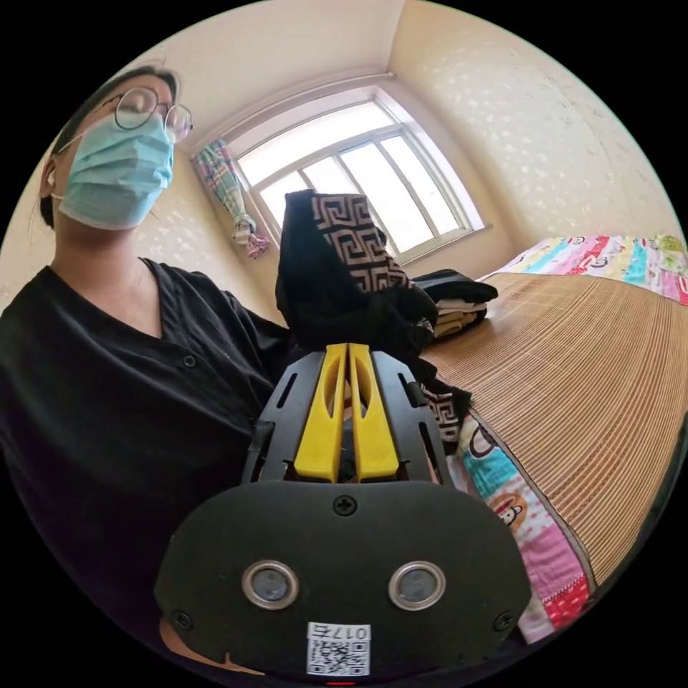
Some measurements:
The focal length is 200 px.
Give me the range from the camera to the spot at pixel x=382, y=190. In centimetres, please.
187.1 centimetres

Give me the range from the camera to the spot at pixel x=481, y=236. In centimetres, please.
179.3 centimetres

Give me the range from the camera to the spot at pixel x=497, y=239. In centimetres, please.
177.1 centimetres

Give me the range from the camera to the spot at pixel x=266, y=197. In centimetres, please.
186.1 centimetres

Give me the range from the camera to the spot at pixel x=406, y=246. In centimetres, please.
206.6 centimetres

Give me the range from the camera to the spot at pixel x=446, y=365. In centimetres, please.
69.0 centimetres

